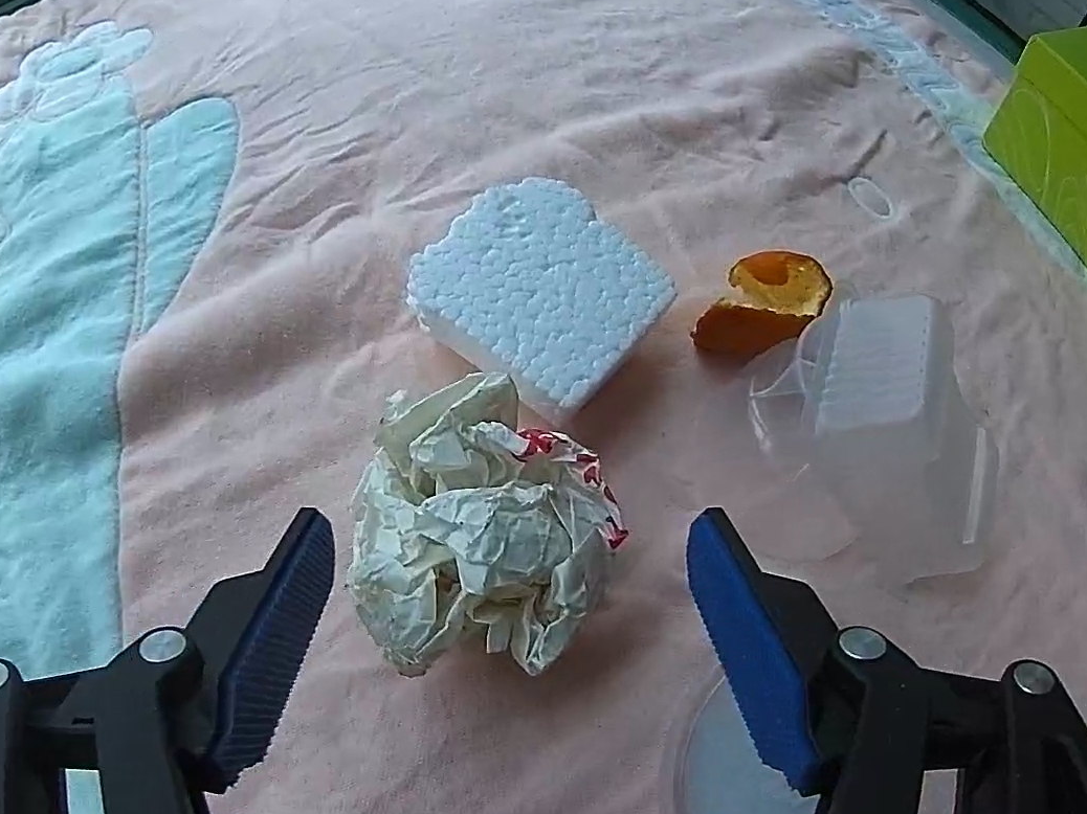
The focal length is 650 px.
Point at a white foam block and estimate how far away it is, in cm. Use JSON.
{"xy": [533, 288], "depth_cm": 17.5}
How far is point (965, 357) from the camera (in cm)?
20.9
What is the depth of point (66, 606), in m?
0.14
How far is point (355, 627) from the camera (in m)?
0.15
